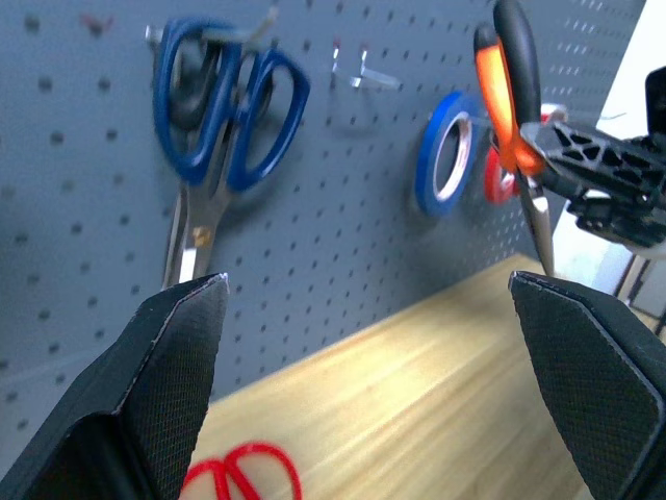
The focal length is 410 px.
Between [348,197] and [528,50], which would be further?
[348,197]

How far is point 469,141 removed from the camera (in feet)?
1.309

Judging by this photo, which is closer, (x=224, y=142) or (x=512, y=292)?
(x=512, y=292)

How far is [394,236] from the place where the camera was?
0.414m

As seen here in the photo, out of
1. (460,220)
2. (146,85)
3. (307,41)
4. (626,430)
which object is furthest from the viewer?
(460,220)

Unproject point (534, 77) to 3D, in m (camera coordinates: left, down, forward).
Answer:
(-0.110, -0.097, 0.220)

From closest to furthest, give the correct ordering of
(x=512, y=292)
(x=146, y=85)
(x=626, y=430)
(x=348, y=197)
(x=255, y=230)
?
1. (x=626, y=430)
2. (x=512, y=292)
3. (x=146, y=85)
4. (x=255, y=230)
5. (x=348, y=197)

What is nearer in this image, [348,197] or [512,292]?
[512,292]

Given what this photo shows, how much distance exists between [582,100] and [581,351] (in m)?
0.665

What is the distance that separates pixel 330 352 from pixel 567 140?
0.297 meters

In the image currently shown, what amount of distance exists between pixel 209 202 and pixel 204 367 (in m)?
0.157

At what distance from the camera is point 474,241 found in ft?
1.773

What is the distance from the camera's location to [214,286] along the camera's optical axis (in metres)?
0.095

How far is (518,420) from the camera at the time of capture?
0.373m

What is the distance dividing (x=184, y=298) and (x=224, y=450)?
0.940 ft

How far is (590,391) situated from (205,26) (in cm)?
19.8

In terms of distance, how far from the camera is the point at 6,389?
0.235m

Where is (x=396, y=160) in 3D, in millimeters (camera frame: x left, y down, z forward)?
(-57, -83, 361)

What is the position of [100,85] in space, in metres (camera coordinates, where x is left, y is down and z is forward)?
(0.112, -0.082, 0.195)

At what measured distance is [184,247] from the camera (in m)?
0.230

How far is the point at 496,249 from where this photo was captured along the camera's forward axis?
1.980ft

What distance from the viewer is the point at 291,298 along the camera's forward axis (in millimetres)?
357

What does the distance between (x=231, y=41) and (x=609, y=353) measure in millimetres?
193
